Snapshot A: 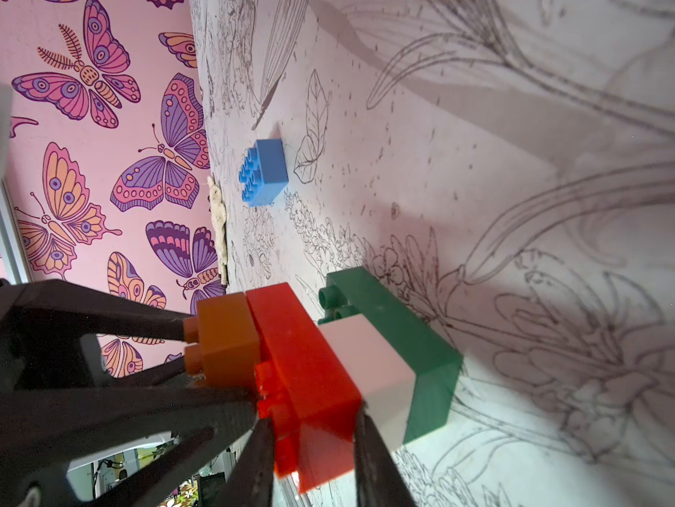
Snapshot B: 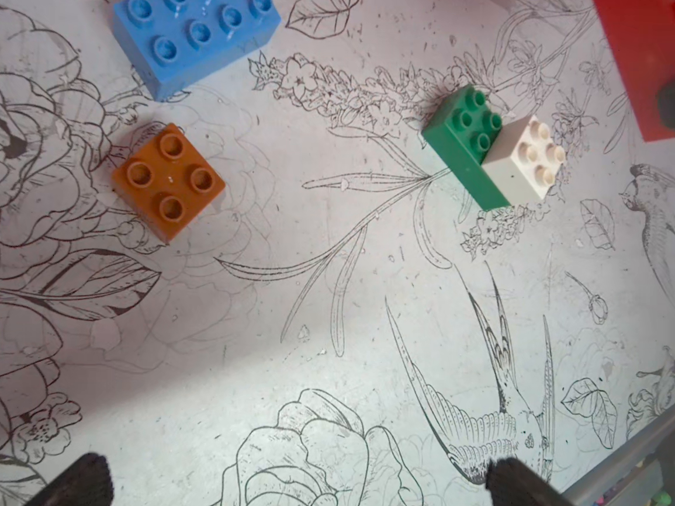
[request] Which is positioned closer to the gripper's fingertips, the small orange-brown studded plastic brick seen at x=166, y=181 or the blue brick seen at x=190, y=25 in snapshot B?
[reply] the small orange-brown studded plastic brick
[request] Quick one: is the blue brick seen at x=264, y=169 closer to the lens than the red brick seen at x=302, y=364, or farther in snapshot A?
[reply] farther
